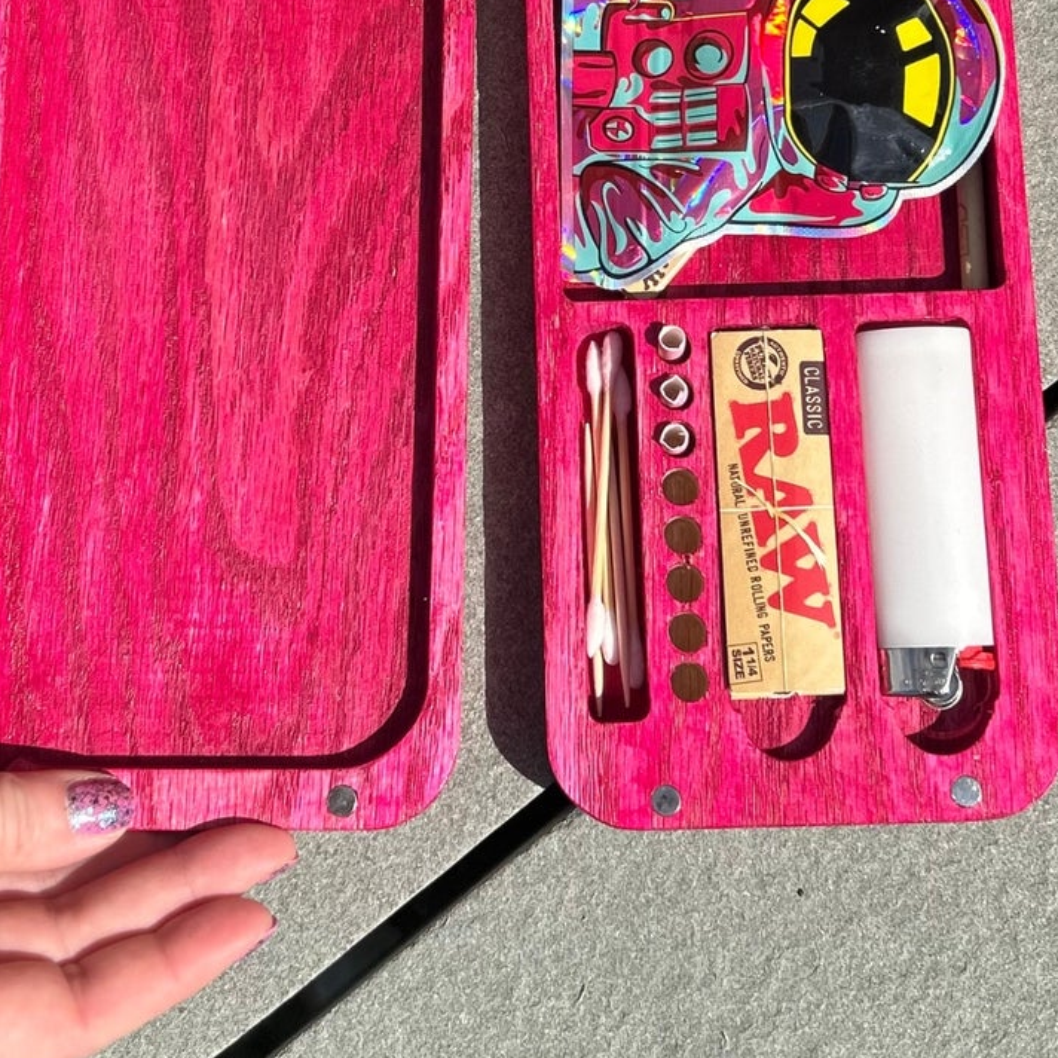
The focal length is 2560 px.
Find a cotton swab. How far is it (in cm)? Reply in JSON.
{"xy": [626, 519], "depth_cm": 52.9}
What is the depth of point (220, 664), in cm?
53.4
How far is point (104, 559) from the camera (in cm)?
53.5
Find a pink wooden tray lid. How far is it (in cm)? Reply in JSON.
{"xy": [211, 323], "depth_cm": 54.0}
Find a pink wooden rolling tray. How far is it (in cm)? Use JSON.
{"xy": [825, 296], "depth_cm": 53.3}
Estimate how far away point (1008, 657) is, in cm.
52.5
